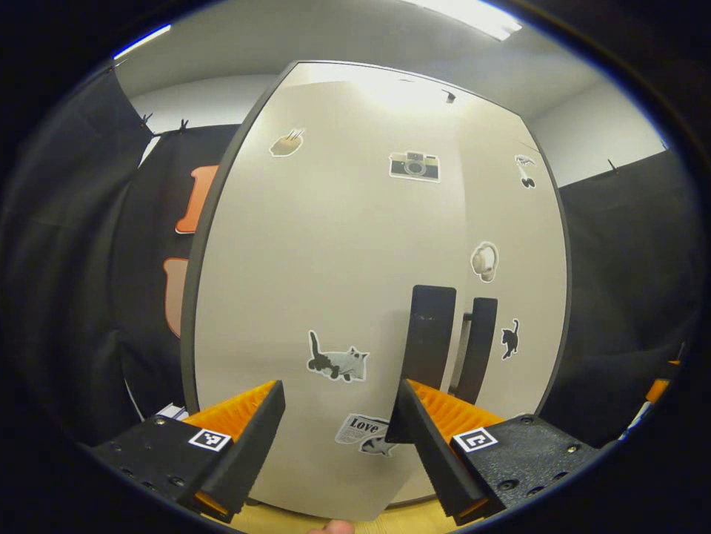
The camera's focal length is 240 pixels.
Input: checking depth order, the spot at pixel (315, 338) or the spot at pixel (465, 135) nearer the camera?
Output: the spot at pixel (315, 338)
Input: What distance is the spot at pixel (481, 394) from the camera at (inches)?
Output: 8.6 inches
Input: i need the depth for the spot at pixel (404, 214)
I need it in inches.
Output: 9.3 inches
Input: What depth does the camera see the spot at pixel (341, 318) at (inches)?
Output: 8.2 inches
Input: Is distance camera to the spot at pixel (178, 303) smaller than 10 inches? Answer yes or no.
Output: no
Input: How far is the spot at pixel (187, 149) from me, looking through this camera (inches)?
Output: 25.5 inches
